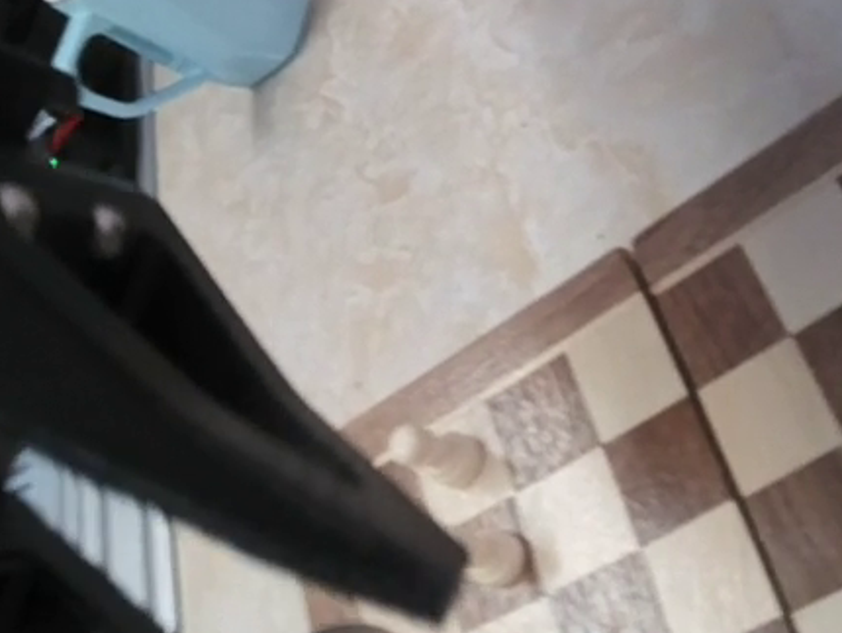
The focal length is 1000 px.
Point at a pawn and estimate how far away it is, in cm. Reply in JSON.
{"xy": [449, 457], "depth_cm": 27.8}
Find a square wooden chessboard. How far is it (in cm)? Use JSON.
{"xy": [723, 443], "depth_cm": 23.6}
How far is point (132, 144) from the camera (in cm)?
54.3
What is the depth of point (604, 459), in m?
0.258
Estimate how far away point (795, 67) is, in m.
0.287
